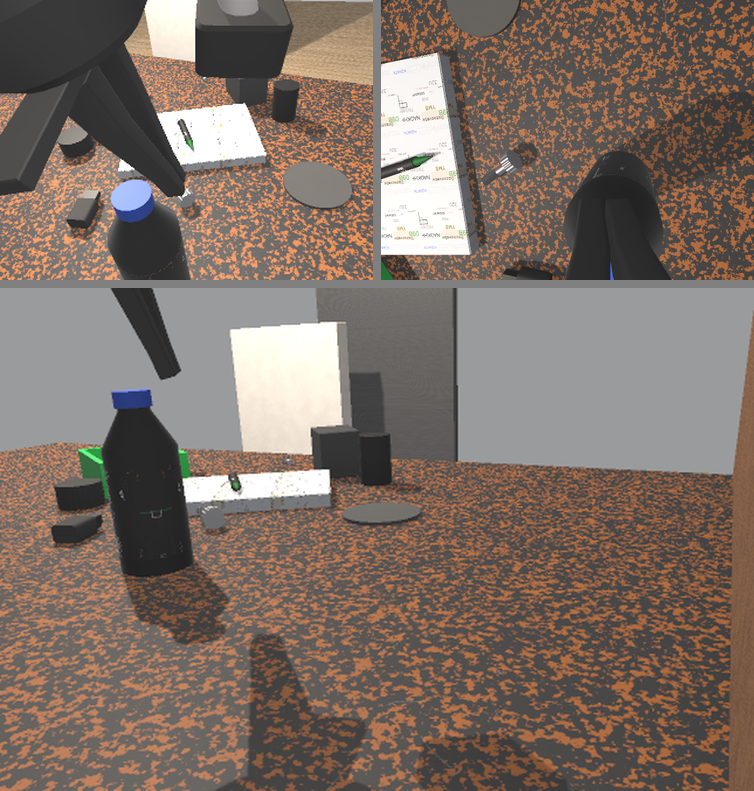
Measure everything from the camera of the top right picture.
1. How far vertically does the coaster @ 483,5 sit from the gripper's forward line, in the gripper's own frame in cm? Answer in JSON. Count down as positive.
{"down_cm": -10.3}
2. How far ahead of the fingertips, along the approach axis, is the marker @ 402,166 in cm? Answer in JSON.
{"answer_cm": 16.9}
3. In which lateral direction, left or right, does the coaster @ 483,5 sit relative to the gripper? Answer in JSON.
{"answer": "left"}
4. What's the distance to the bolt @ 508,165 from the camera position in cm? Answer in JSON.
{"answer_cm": 25.0}
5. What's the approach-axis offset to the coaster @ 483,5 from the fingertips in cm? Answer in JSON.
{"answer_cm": 21.1}
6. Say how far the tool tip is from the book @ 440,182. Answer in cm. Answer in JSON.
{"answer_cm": 25.1}
